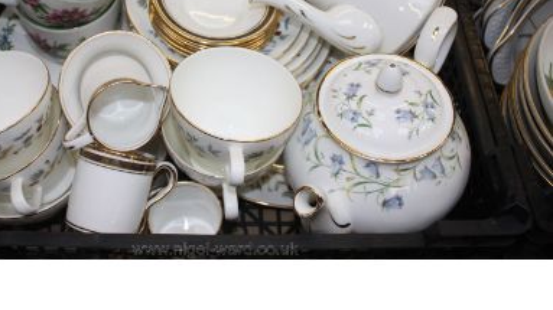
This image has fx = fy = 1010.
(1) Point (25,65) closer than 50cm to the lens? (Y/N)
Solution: N
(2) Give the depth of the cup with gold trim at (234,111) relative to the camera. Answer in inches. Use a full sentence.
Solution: From the viewpoint of this photo, the cup with gold trim at (234,111) is 31.6in away.
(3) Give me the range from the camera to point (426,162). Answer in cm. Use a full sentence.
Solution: The camera sees point (426,162) at a depth of 72.1cm.
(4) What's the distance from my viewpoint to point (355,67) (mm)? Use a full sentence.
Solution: Looking through the camera, point (355,67) is about 756mm away.
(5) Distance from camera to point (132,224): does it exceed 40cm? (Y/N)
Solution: Y
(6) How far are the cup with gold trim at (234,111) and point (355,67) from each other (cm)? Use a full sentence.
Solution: The vector from the cup with gold trim at (234,111) to point (355,67) has a length of 10.7cm.
